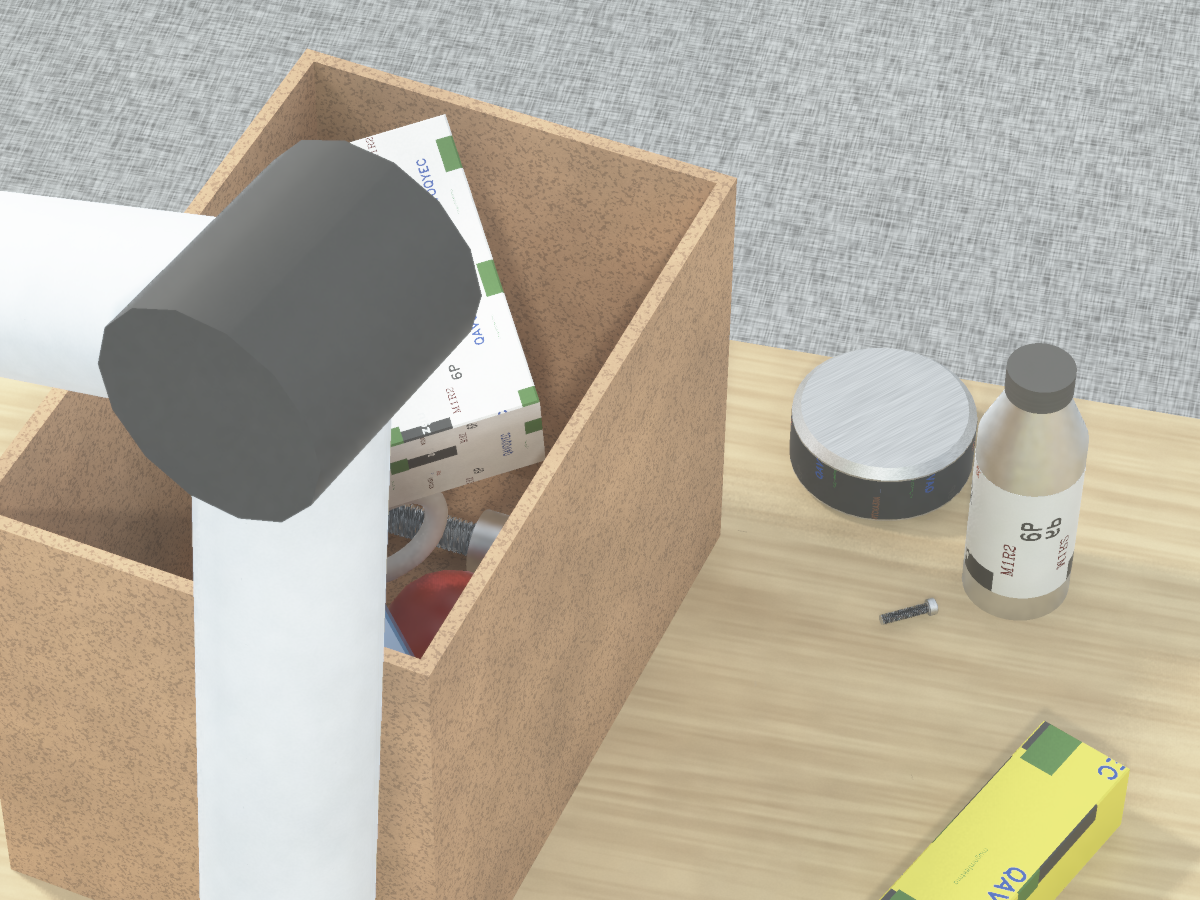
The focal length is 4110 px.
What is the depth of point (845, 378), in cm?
189.3
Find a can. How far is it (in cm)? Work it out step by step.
Pixel: (882, 434)
Endpoints: (790, 428), (974, 440)
Size in pixels = √((974 - 790)² + (440 - 428)²) = 184 px
True size ≈ 8.4 cm
Distance = focal length · true size / size in pixels = 4110 · 8.4 / 184 = 187.6 cm
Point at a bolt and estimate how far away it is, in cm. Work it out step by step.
Pixel: (910, 612)
Endpoints: (879, 619), (937, 605)
Size in pixels = √((937 - 879)² + (619 - 605)²) = 60 px
True size ≈ 2.7 cm
Distance = focal length · true size / size in pixels = 4110 · 2.7 / 60 = 184.9 cm
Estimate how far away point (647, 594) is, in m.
1.782
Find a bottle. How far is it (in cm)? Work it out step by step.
Pixel: (1026, 488)
Endpoints: (973, 475), (1082, 488)
Size in pixels = √((1082 - 973)² + (488 - 475)²) = 110 px
True size ≈ 4.8 cm
Distance = focal length · true size / size in pixels = 4110 · 4.8 / 110 = 179.3 cm
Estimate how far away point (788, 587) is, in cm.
185.0
